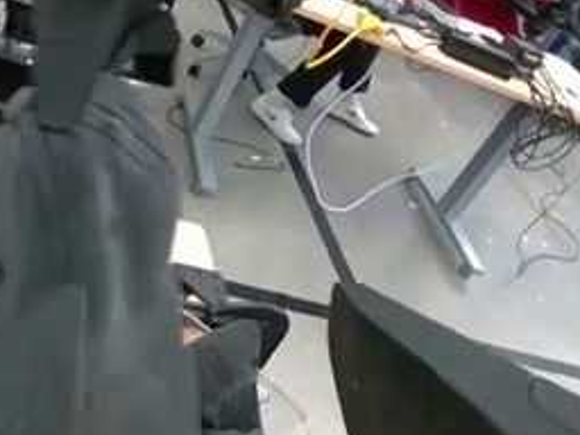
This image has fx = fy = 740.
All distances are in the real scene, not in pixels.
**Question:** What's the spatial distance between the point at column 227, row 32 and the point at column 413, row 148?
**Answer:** Roughly 44.6 in

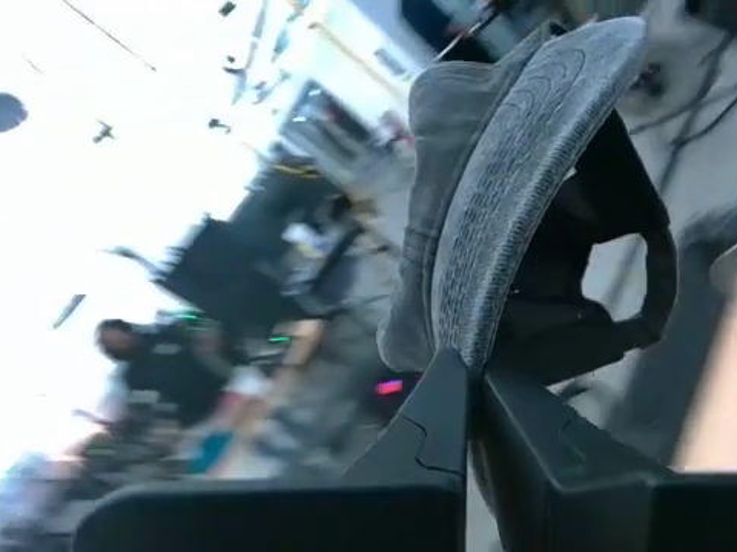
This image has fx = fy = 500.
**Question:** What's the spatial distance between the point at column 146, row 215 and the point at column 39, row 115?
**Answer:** Roughly 30.9 in

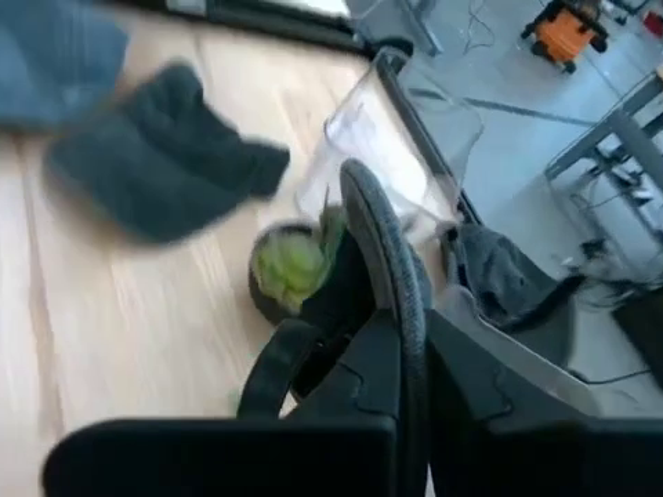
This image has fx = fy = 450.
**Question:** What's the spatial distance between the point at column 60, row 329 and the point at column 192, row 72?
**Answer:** Roughly 11.7 in

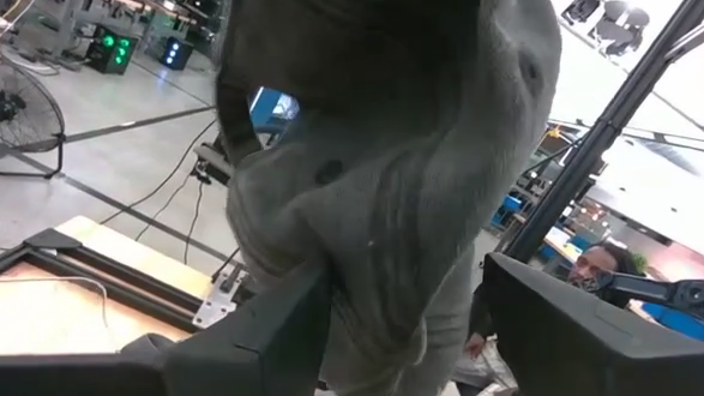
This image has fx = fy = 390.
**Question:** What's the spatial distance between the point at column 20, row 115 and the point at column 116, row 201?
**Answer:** Roughly 26.7 in

